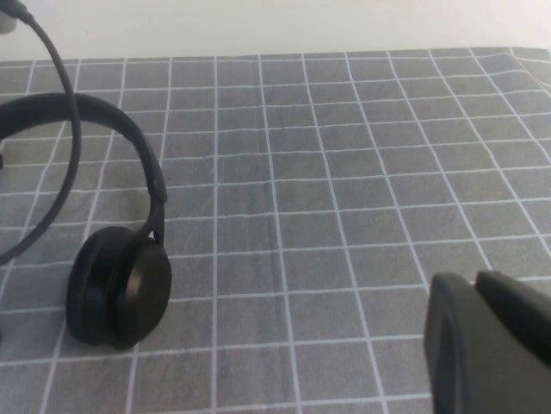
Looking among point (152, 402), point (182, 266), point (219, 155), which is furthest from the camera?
point (219, 155)

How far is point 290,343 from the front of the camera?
0.310m

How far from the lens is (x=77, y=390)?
286 mm

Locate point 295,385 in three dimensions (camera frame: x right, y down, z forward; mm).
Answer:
(15, 97, 294)

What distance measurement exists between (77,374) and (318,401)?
5.28 inches

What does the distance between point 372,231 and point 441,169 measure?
0.094 meters

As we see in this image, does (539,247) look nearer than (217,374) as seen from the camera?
No

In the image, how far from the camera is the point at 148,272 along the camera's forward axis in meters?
0.289

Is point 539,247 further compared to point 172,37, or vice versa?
point 172,37

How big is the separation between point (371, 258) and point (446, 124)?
0.578 feet

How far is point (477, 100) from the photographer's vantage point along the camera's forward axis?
19.33 inches

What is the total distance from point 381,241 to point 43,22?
1.229 ft

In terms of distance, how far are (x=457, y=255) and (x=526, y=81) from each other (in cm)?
25.4

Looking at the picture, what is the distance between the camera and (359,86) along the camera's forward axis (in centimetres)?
50.3

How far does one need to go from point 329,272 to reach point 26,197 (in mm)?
228

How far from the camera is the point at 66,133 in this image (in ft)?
1.445

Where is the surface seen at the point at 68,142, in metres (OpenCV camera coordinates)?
(-0.165, -0.058, 0.432)

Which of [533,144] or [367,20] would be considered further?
[367,20]

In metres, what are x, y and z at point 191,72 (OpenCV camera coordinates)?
(-0.076, -0.139, 0.514)

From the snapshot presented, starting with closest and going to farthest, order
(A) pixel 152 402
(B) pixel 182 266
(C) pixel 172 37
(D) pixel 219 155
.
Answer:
(A) pixel 152 402 < (B) pixel 182 266 < (D) pixel 219 155 < (C) pixel 172 37

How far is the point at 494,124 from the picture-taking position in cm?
46.4

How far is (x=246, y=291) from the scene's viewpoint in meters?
0.334

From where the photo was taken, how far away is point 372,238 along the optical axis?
0.368 m
